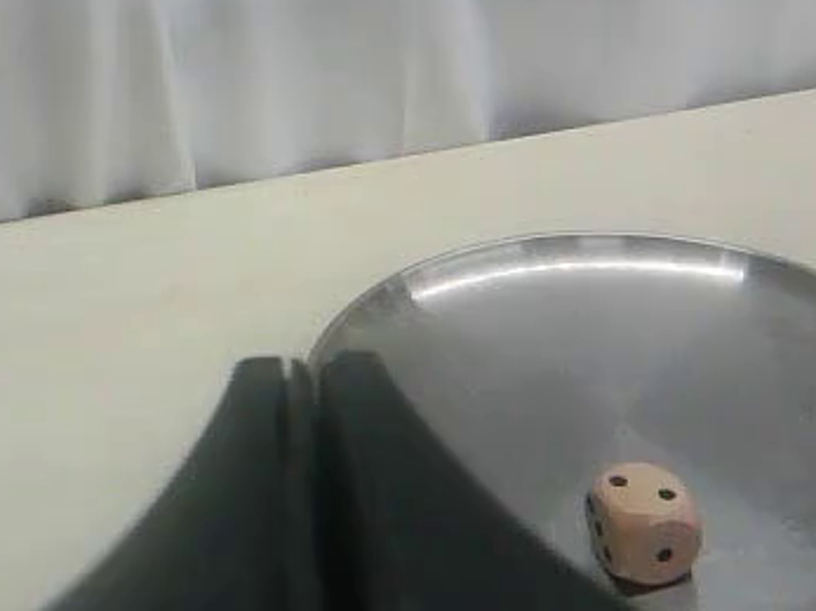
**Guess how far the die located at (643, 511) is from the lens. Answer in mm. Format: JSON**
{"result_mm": 367}

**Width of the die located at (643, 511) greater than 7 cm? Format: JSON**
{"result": false}

